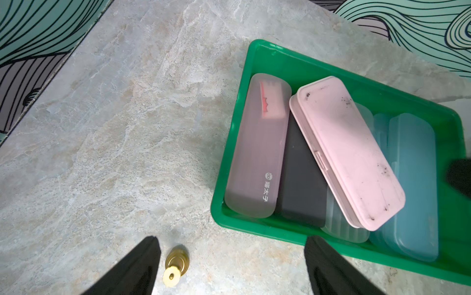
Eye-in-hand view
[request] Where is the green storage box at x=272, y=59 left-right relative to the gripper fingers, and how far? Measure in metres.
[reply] Maybe 0.064 m to the right.
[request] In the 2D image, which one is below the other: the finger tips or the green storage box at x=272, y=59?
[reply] The finger tips appear below the green storage box at x=272, y=59 in the 2D image.
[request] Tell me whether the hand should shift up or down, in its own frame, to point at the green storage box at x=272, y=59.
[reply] You'd move up.
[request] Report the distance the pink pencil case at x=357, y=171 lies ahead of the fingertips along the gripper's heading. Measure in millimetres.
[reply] About 128 mm along the axis.
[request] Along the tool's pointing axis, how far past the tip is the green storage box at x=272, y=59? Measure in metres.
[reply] 0.236 m ahead.
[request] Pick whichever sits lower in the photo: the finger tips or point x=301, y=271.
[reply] In the photo, point x=301, y=271 appears lower than the finger tips.
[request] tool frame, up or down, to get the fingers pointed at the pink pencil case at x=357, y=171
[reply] It's down.
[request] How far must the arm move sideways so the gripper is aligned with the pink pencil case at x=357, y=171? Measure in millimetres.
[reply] Estimate: 172 mm to the right.
